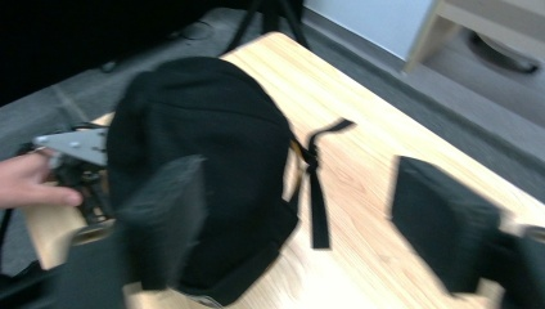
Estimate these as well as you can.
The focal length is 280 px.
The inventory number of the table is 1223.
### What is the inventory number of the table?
It is 1223.

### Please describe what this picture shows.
A black bag with a dangling strap lies on a pale wooden table, with a person's hand beside a mechanical device at the left and dark gripper fingers in the foreground.

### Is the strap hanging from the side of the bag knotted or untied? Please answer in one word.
Knotted

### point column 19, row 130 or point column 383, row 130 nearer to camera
Point column 383, row 130.

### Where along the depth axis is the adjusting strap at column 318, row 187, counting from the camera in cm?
24.2 centimeters.

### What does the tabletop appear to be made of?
Light-coloured wood

